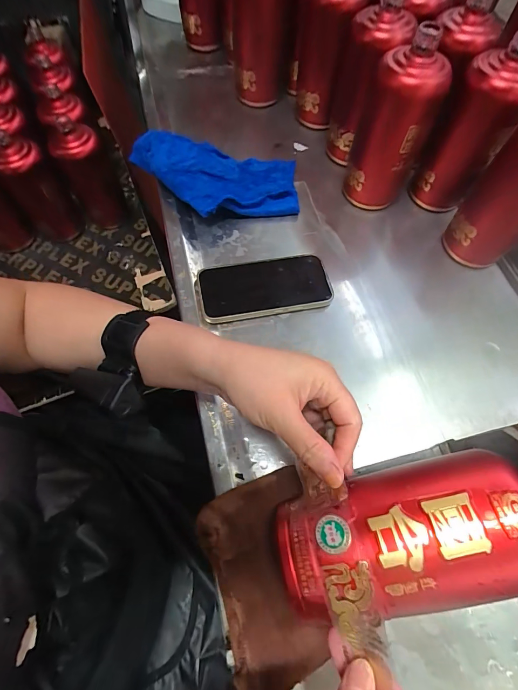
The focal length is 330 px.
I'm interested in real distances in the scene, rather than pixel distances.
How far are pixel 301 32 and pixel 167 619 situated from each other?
74.8cm

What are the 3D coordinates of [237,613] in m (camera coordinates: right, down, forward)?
(-0.016, 0.202, 0.250)

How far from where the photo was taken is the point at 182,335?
0.918ft

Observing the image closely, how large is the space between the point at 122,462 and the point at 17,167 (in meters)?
0.468

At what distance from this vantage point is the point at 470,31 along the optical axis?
0.385 meters

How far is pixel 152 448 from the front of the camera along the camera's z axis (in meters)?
0.396

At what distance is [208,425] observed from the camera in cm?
33.7

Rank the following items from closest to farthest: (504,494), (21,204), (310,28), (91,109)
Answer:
(504,494)
(310,28)
(21,204)
(91,109)

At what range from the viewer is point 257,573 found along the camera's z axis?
0.838 ft

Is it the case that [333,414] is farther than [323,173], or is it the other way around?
[323,173]

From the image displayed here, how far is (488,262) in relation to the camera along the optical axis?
0.433 meters

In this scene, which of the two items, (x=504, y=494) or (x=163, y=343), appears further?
(x=163, y=343)

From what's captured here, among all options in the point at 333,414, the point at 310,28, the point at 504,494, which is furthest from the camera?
the point at 310,28

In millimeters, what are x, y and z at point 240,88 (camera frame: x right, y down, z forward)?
(-28, -398, 515)

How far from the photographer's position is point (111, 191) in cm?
62.6

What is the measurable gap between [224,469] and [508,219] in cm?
40.7

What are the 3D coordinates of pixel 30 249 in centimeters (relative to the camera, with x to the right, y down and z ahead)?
(-43.0, -17.9, 62.6)

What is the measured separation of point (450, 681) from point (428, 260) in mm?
456

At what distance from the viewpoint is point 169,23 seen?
0.610 metres

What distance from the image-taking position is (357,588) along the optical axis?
0.640ft

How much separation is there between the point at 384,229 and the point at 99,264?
49.6 cm

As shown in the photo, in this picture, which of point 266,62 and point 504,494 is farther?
point 266,62

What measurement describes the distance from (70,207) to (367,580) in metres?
0.697
